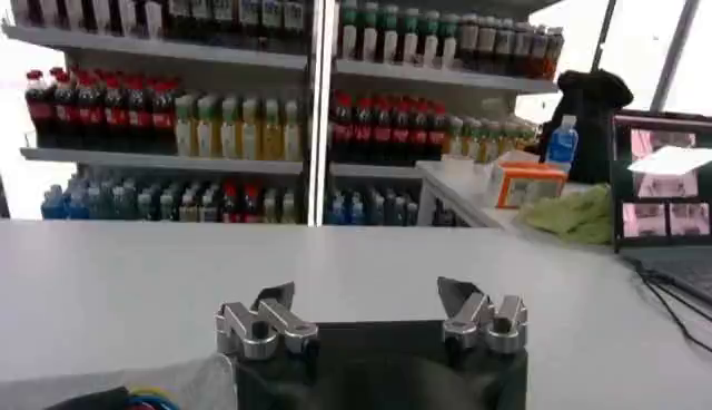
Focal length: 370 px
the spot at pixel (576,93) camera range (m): 1.153
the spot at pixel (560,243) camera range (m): 0.651
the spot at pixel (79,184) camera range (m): 1.367
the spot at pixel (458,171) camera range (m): 1.115
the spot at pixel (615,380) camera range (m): 0.340
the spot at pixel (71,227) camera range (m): 0.525
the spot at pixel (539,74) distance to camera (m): 1.423
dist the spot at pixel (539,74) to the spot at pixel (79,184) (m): 1.801
